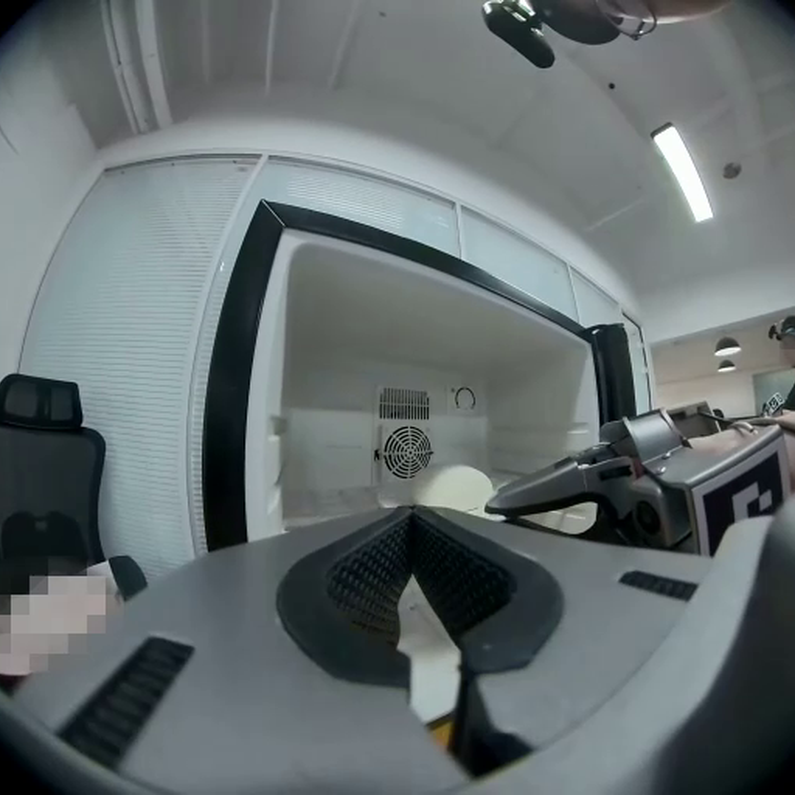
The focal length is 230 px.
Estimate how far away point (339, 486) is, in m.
0.30
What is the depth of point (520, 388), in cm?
36.8
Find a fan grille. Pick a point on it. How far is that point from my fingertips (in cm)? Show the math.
Where the fingertips would meet: pixel (427, 502), depth ~ 11.0 cm
Fan grille: pixel (406, 447), depth ~ 34.8 cm
Ahead = object depth - fingertip depth = 34.8 - 11.0 = 23.8 cm
Right of the fingertips ~ -1.6 cm
Down from the fingertips ~ 2.7 cm
Straight-line distance = sqrt(ahead**2 + right**2 + down**2) = sqrt(23.8**2 + (-1.6)**2 + 2.7**2) = 24.0 cm
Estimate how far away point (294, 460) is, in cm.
27.7
